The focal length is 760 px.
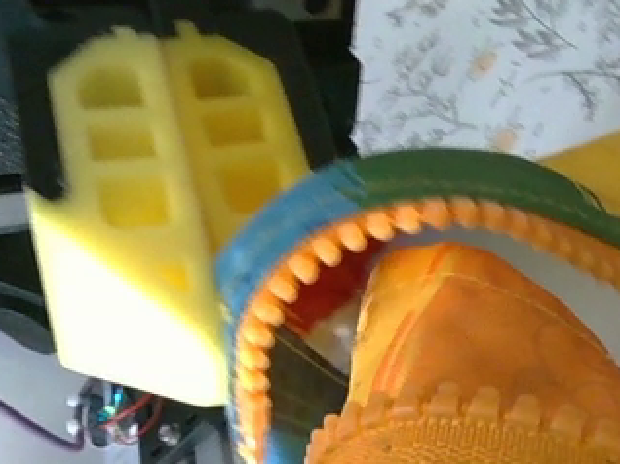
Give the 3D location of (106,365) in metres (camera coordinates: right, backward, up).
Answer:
(-0.033, -0.124, -0.022)

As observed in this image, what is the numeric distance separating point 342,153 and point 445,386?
0.12 m

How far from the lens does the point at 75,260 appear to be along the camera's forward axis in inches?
4.51

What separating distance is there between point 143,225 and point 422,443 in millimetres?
66

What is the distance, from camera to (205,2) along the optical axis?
0.15m

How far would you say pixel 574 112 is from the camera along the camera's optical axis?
343mm

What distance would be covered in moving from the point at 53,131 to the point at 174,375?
0.04 metres

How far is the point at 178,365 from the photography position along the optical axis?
0.373 feet

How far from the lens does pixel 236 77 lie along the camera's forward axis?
0.456 ft

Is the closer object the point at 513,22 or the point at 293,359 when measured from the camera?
the point at 293,359

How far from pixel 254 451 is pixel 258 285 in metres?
0.03

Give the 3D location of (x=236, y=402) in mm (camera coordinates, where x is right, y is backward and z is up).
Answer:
(-10, -108, -25)

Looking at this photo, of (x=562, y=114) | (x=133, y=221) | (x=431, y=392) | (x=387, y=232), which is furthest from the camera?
(x=562, y=114)

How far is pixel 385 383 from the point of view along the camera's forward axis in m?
0.08

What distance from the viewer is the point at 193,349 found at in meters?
0.11

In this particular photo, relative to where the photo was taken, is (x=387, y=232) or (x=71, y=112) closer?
(x=387, y=232)

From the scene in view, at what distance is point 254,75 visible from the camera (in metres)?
0.14

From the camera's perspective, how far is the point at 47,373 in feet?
2.10

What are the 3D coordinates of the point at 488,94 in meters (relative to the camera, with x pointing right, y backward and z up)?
(0.090, -0.391, 0.069)

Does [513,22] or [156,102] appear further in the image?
[513,22]

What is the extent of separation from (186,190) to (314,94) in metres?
0.03

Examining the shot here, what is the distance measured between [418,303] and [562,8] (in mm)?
333

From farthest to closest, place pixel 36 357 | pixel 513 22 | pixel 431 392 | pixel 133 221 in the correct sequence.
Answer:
1. pixel 36 357
2. pixel 513 22
3. pixel 133 221
4. pixel 431 392
